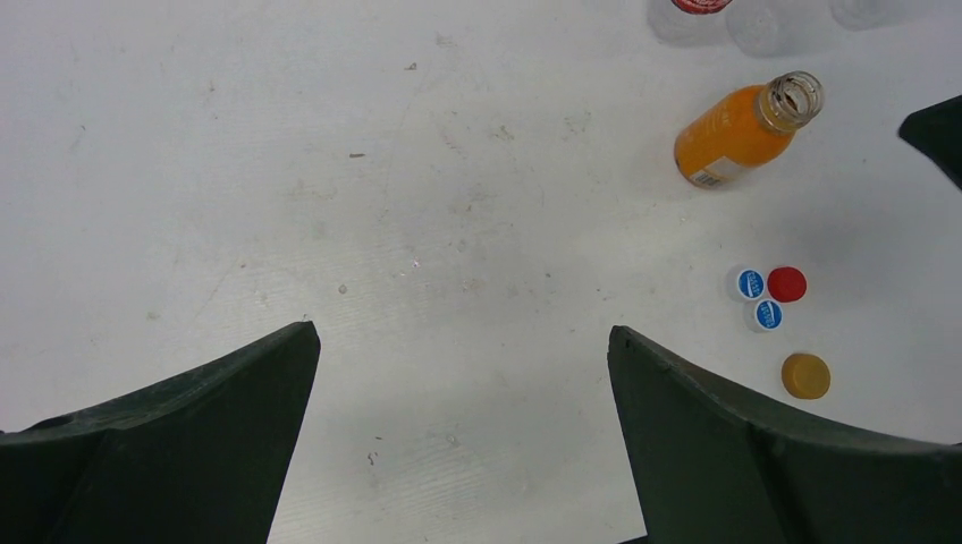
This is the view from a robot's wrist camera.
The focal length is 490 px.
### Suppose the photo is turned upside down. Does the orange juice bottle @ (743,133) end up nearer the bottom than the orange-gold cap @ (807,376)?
Yes

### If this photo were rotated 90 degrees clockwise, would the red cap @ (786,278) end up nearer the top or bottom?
Bottom

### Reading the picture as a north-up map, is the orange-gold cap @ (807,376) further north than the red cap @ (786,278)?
No

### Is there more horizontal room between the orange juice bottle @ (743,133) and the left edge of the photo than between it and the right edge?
Yes

